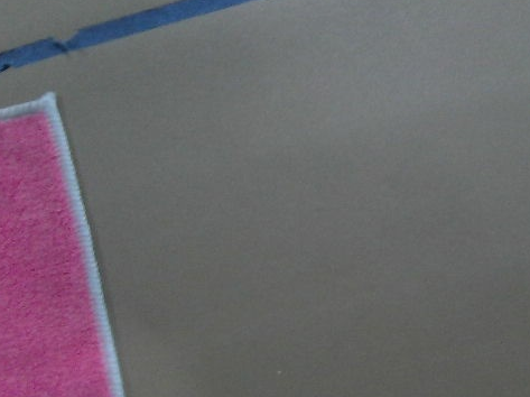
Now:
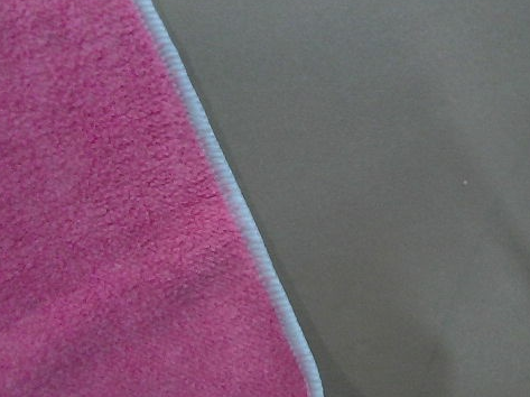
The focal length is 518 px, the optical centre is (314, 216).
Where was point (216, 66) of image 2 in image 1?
[116, 248]
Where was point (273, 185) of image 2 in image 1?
[139, 343]
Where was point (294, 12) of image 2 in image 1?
[179, 221]
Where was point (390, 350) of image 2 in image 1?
out of view
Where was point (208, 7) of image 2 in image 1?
[119, 204]
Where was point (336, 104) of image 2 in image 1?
[196, 294]
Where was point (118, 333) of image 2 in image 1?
out of view
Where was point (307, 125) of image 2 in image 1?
[172, 304]
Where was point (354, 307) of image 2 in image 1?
out of view
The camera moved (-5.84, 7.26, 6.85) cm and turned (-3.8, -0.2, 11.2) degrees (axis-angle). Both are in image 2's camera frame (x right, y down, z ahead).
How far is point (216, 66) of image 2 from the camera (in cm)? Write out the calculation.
In image 1: (116, 248)
Lens distortion: small
Corrected for the turn = (116, 248) rotated by (3.8, 0.2, -11.2) degrees = (125, 251)
Disparity in y = 251 − 66 = 185 px
Pixels from centre = 251 − 216 = 35 px
Depth = (focal length × move down − pixels from centre × move ahead) / disparity = (518 × 7.26 − 35 × 6.85) / 185 = (3760.68 − 239.75) / 185 = 3520.93 / 185 = 19.0 cm
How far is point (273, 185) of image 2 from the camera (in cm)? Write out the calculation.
In image 1: (139, 343)
Lens distortion: small
Corrected for the turn = (139, 343) rotated by (3.8, 0.2, -11.2) degrees = (168, 338)
Disparity in y = 338 − 185 = 153 px
Pixels from centre = 338 − 216 = 122 px
Depth = (focal length × move down − pixels from centre × move ahead) / disparity = (518 × 7.26 − 122 × 6.85) / 153 = (3760.68 − 835.7) / 153 = 2924.98 / 153 = 19.1 cm
